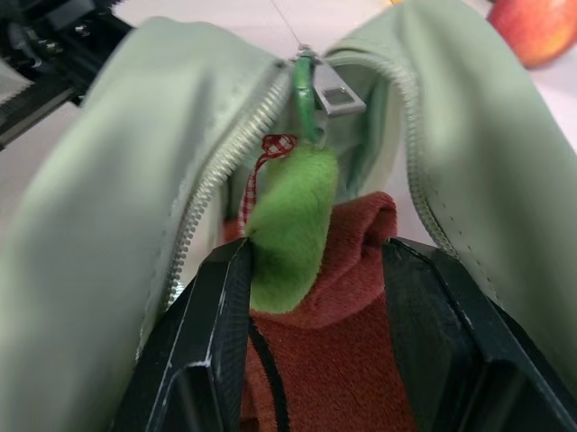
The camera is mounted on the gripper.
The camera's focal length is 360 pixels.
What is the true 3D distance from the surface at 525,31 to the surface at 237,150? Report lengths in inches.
Approximately 12.9 in.
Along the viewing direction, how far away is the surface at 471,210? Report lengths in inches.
Approximately 3.3 in.
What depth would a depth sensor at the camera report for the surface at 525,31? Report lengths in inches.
Approximately 11.5 in.
